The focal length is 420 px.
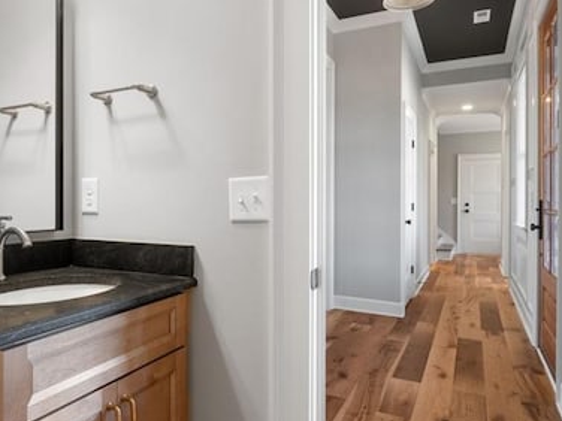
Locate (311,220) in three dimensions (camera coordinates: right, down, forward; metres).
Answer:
(0.08, 0.02, 1.14)

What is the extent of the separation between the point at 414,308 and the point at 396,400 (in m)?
2.03

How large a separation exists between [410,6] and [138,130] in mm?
2174

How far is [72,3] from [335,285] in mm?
3300

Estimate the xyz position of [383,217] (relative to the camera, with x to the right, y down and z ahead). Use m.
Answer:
(0.89, 0.05, 3.87)

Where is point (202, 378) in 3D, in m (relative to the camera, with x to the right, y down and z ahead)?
(-0.25, 0.51, 1.29)

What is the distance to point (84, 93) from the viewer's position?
1463 mm

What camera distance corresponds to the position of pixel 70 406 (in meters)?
0.90

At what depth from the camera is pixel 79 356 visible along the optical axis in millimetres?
925

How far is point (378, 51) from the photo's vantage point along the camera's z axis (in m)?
3.88

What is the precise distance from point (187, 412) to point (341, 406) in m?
1.18

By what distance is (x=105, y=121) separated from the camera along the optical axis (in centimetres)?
142

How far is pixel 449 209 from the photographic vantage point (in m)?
9.53

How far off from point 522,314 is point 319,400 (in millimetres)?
3410

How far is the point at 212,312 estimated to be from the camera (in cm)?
127

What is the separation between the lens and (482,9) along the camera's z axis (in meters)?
3.68

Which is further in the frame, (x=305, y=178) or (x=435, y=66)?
(x=435, y=66)

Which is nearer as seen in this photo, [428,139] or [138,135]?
[138,135]

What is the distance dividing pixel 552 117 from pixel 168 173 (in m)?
2.52

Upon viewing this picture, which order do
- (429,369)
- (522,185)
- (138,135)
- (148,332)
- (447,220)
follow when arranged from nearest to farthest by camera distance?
(148,332) < (138,135) < (429,369) < (522,185) < (447,220)

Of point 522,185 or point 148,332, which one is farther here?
point 522,185

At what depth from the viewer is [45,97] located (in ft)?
4.57

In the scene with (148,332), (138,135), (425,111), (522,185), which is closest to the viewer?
(148,332)
